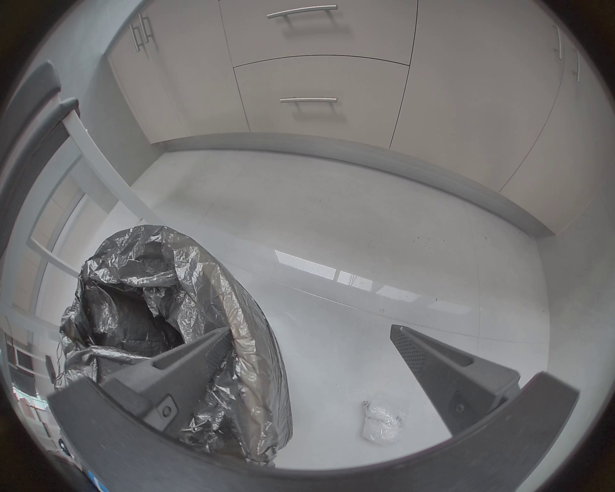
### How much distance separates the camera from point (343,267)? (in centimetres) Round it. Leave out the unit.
35

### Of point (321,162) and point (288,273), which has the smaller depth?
point (288,273)

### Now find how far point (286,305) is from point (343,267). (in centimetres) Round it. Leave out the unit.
14

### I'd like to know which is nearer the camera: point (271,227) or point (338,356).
point (338,356)

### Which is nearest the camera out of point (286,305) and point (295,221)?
point (286,305)

